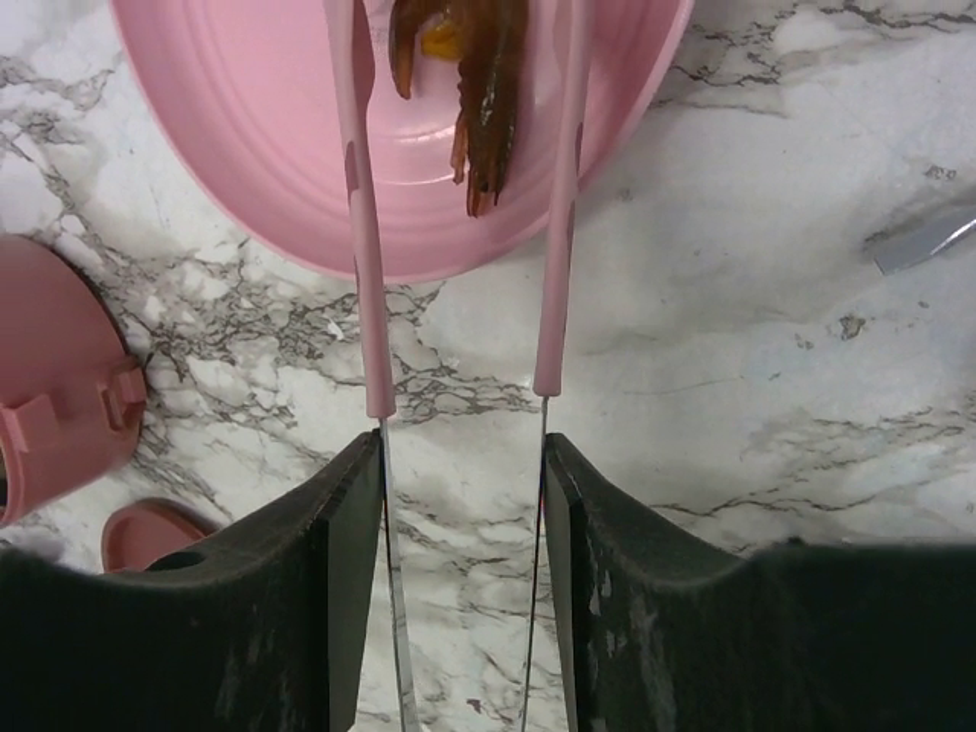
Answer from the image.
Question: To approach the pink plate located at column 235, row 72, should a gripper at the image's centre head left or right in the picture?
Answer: Left.

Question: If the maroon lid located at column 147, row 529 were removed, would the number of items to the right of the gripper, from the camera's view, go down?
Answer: No.

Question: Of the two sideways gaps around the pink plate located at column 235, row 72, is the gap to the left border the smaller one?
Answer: Yes.

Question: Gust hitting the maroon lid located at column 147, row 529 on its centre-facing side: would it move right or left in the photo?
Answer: Left.

